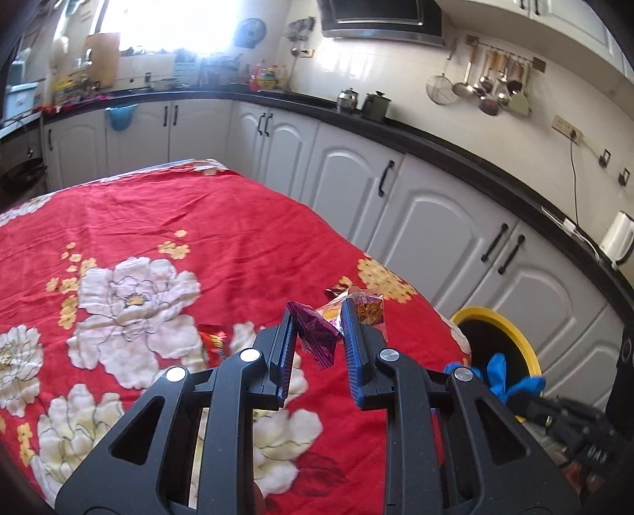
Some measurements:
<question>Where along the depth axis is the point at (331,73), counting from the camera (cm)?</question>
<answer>136.0 cm</answer>
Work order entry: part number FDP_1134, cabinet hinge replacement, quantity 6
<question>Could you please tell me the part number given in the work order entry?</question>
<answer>FDP_1134</answer>
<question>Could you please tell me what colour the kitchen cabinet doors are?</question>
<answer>White</answer>
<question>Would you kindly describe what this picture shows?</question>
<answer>A two-jawed gripper holds a shiny, crinkled wrapper above a red floral cloth in a kitchen with curved counters and cabinets.</answer>
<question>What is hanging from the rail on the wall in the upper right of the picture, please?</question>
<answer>Kitchen utensils</answer>
